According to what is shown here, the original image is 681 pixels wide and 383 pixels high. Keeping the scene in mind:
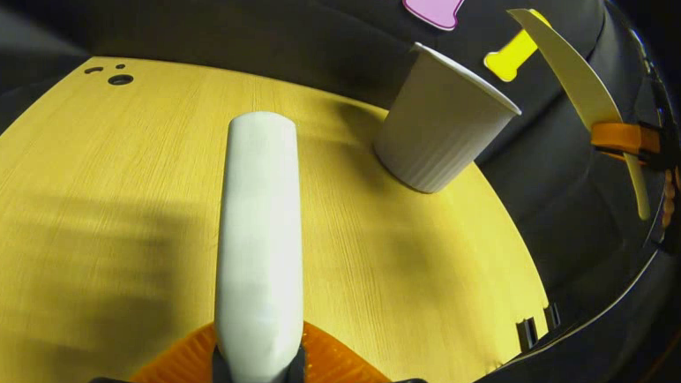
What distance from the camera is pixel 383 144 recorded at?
52.9 cm

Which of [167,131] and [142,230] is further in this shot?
[167,131]

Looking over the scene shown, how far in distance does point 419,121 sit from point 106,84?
1.961 ft

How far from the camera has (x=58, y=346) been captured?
0.11 meters

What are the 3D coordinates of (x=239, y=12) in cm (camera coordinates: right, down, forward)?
(-17.1, -42.0, 44.3)

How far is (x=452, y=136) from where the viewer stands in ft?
1.41

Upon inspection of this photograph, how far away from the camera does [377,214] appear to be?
421 millimetres

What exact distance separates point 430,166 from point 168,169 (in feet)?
1.36

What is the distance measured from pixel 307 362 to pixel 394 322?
237mm

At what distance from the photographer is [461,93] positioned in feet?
1.27

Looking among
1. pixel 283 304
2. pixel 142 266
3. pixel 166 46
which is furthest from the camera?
pixel 166 46

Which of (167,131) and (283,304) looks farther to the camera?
(167,131)

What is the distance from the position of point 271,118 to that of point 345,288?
0.772ft

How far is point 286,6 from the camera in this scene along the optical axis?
0.45 meters

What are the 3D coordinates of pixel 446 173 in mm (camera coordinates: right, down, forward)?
(197, -36, 491)

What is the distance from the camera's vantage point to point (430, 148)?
1.512 feet

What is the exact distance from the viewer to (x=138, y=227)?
0.775 ft

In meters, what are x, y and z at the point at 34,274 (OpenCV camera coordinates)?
(-0.279, 0.095, 0.135)

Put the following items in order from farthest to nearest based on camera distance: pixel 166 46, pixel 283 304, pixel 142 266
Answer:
pixel 166 46
pixel 142 266
pixel 283 304

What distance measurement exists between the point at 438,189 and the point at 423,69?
248 millimetres

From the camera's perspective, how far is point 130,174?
10.79 inches

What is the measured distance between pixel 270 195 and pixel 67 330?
23.6 cm

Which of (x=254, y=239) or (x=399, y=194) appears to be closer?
(x=254, y=239)
